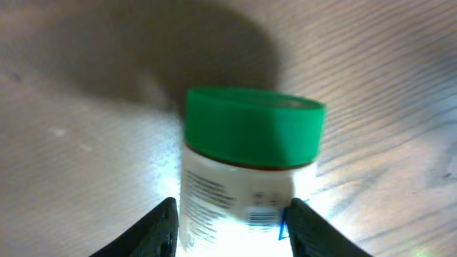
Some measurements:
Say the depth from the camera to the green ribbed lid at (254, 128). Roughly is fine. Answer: about 3 inches
